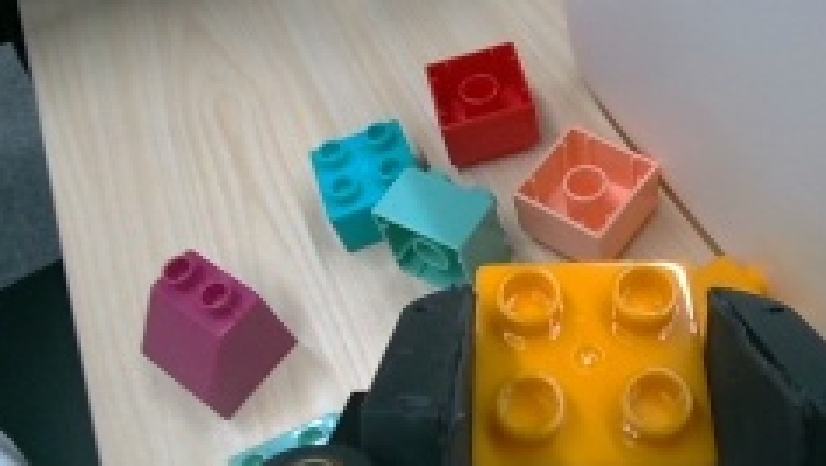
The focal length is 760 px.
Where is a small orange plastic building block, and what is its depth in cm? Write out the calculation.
Pixel: (589, 194)
Endpoints: (535, 170), (642, 224)
Apparent size = √((642 - 535)² + (224 - 170)²) = 120 px
Physical size ≈ 3.6 cm
Depth = focal length · physical size / apparent size = 760 · 3.6 / 120 = 22.8 cm
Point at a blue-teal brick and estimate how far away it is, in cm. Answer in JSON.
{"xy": [435, 215], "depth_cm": 21.4}
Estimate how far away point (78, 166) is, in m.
0.288
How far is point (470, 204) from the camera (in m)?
0.215
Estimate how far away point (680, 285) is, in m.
0.111
